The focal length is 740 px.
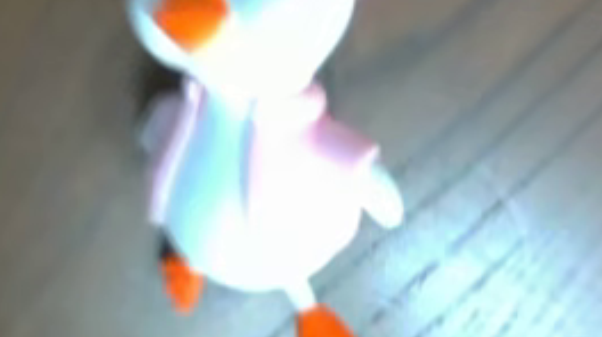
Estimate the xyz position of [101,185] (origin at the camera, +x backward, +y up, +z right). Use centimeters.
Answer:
(-21.6, -0.5, -6.0)

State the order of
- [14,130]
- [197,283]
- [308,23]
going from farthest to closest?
[197,283], [14,130], [308,23]

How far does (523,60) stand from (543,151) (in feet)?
0.10

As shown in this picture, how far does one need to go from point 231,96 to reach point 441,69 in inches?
2.99

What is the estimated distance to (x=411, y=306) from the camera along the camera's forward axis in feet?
0.81

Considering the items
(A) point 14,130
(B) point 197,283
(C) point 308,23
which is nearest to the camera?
(C) point 308,23

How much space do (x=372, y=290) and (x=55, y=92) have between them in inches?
4.56

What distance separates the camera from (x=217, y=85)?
170 mm

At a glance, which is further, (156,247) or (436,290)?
(436,290)

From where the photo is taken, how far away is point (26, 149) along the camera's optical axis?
208mm

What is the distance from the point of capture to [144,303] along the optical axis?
23.1 cm

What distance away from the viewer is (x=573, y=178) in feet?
0.79

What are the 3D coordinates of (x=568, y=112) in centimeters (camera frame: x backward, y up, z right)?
(-23.2, 1.7, 7.7)

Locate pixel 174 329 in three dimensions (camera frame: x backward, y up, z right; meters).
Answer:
(-0.236, -0.051, -0.041)

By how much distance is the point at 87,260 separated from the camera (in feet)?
0.73

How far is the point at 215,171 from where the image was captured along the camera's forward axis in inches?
6.95

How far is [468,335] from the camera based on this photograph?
253 millimetres

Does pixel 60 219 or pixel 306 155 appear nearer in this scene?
pixel 306 155

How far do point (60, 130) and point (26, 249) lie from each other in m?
0.04

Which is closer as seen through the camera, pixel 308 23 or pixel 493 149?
pixel 308 23

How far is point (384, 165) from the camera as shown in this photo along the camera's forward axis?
0.23 meters

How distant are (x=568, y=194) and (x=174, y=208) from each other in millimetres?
126
